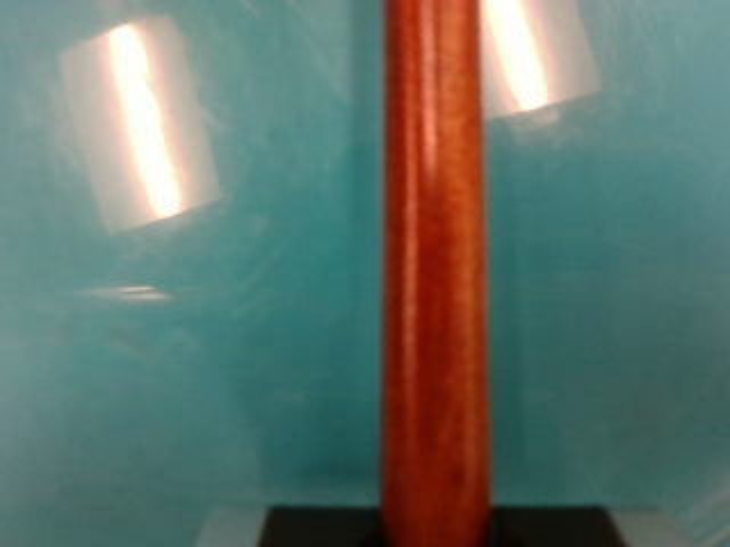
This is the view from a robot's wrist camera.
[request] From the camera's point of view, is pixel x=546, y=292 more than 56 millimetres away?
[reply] Yes
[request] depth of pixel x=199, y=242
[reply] 78 millimetres, roughly.
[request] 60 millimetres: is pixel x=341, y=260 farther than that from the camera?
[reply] Yes
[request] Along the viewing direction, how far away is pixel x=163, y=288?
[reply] That's 78 millimetres.
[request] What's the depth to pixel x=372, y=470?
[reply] 79 millimetres, roughly.
